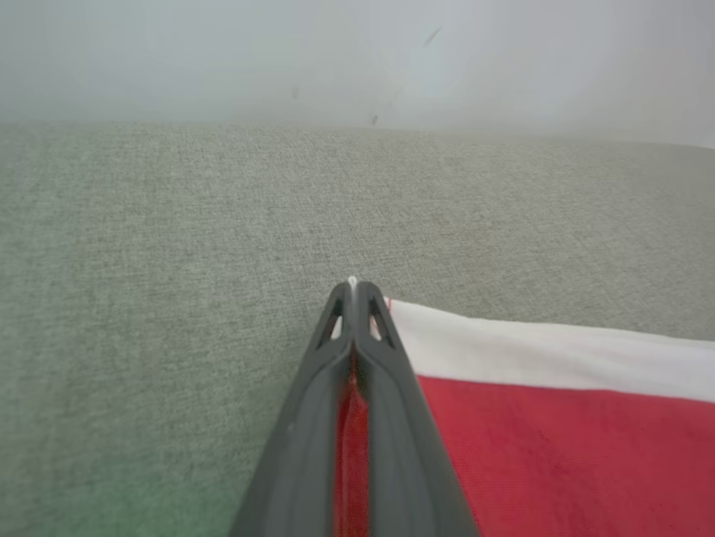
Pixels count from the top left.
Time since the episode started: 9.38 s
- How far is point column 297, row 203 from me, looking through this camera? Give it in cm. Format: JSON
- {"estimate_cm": 13.5}
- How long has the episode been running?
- 9.38 s
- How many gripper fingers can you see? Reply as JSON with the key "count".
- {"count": 2}
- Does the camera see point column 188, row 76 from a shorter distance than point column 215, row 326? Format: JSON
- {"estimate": false}
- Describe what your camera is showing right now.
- Dark gripper fingers are closed at the edge of a red fabric item with a white band, which lies on a grey textured surface in front of a pale background.
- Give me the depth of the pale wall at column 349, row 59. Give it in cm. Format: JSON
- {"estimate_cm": 26.8}
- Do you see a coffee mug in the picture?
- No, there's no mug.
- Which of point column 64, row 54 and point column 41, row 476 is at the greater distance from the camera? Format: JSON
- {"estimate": "point column 64, row 54"}
